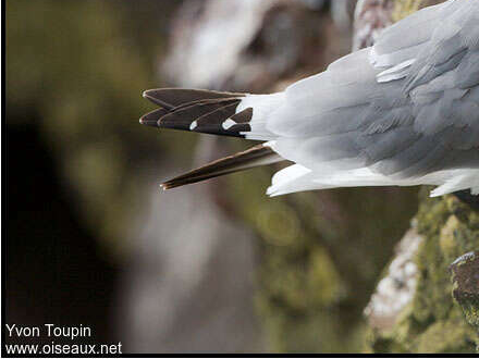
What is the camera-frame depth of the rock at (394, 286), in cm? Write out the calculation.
Opposite edges: (421, 235), (374, 329)
Actual size across the view ≈ 6.2 cm
Size in the image = √((421 − 374)² + (329 − 235)²) = 105 px
Focal length ≈ 14870 px
Distance = focal length × actual size / size in the image = 14870 × 6.2 / 105 = 878.0 cm
